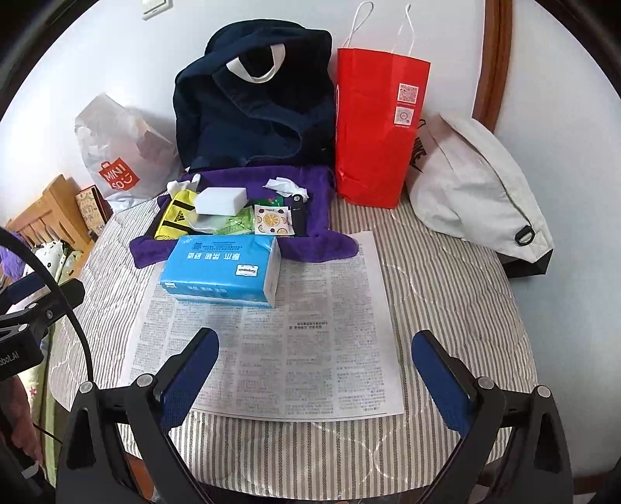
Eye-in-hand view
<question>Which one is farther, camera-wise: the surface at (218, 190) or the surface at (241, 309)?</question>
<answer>The surface at (218, 190)</answer>
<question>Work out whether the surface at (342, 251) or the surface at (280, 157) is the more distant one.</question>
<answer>The surface at (280, 157)</answer>
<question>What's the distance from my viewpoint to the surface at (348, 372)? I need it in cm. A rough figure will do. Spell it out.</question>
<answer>Twenty-five centimetres</answer>
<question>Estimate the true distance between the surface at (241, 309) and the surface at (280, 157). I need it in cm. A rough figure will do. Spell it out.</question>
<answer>Twenty-nine centimetres</answer>
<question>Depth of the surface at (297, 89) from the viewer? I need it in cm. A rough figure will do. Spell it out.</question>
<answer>Thirty-nine centimetres</answer>
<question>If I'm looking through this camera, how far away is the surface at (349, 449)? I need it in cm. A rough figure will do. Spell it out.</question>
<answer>Twenty centimetres</answer>
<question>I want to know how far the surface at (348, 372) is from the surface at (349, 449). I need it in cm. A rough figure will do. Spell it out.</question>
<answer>Nine centimetres</answer>
